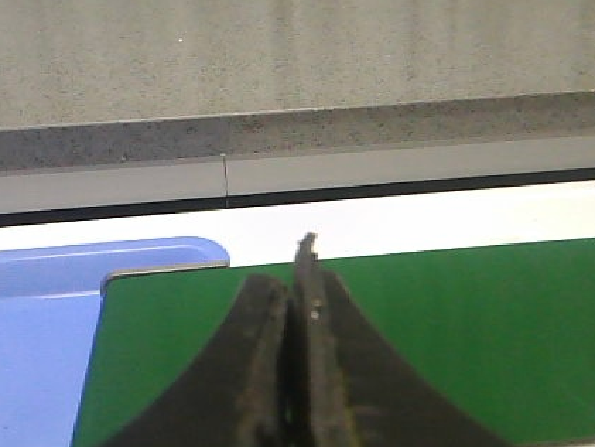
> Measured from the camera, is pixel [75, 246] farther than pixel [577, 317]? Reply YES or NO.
YES
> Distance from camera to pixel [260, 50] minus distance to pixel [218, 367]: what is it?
about 61.8 centimeters
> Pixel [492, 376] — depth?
about 37.0 centimeters
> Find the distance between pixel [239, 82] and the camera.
about 63.3 centimeters
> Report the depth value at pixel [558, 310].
about 40.8 centimeters
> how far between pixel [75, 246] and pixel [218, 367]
about 47.2 centimeters
